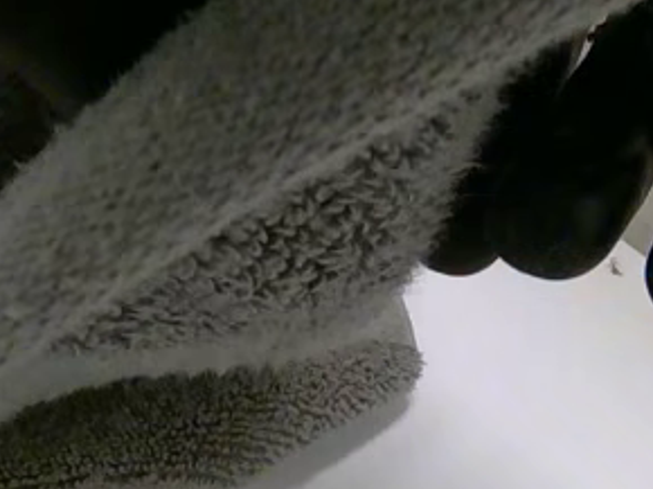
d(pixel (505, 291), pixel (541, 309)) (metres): 0.021
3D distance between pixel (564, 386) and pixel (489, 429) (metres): 0.075
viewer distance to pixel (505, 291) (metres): 0.424
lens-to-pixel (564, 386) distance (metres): 0.360
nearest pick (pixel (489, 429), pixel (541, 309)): pixel (489, 429)
